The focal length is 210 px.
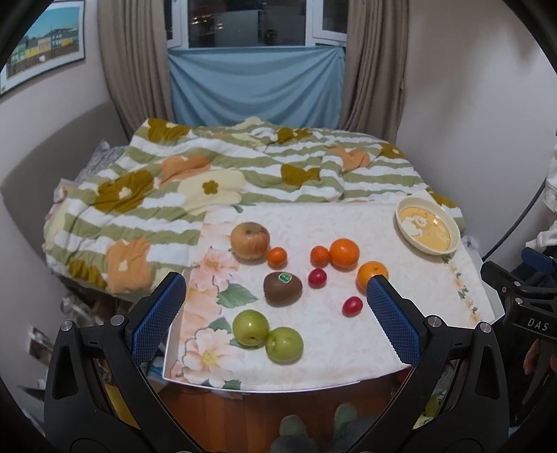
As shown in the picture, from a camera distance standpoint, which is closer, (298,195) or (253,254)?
(253,254)

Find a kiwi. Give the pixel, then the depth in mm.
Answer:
(283,289), 317 mm

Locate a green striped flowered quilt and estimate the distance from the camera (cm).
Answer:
[222, 174], 86.7 cm

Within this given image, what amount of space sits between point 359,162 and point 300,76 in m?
0.841

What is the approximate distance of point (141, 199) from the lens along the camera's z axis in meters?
0.826

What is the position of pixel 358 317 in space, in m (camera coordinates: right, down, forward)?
(0.136, 0.174, 0.310)

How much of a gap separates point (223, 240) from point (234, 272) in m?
0.085

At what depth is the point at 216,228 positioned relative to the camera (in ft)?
1.503

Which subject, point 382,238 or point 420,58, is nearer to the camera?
point 382,238

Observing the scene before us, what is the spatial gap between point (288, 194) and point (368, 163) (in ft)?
1.670

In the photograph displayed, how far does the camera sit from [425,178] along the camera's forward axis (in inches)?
42.96

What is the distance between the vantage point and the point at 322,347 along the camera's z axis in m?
0.276

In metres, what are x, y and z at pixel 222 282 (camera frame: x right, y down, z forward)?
(-0.097, 0.122, 0.362)

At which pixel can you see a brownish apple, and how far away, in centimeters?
[250,240], 36.2 centimeters

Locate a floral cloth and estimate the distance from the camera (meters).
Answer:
[347, 355], 0.262 meters

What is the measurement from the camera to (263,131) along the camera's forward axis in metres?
1.224

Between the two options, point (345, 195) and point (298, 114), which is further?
point (298, 114)

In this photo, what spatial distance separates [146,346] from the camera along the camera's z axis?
0.205ft

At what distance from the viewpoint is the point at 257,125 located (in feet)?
4.218

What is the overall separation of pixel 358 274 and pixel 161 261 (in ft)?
1.873

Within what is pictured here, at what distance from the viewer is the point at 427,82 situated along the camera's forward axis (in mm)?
882
